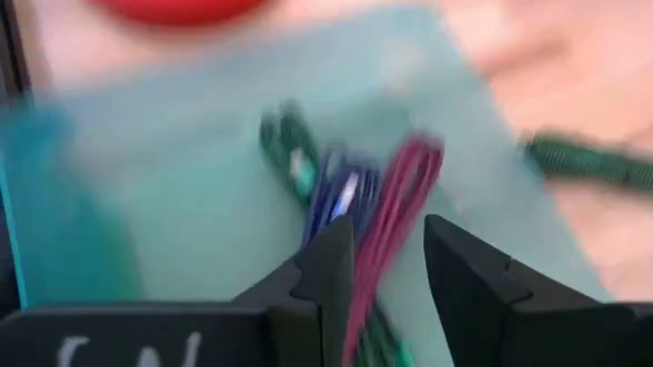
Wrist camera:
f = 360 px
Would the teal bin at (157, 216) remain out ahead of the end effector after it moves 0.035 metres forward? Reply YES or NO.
YES
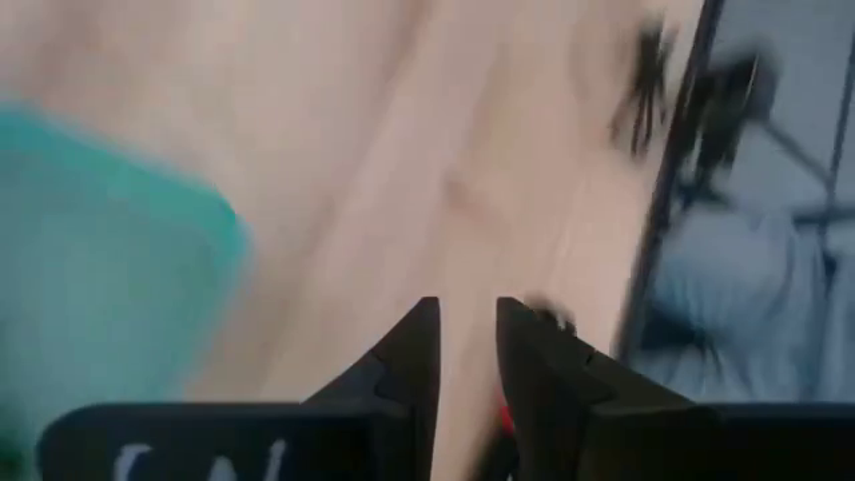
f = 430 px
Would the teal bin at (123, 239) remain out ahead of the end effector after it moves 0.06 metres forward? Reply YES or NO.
YES
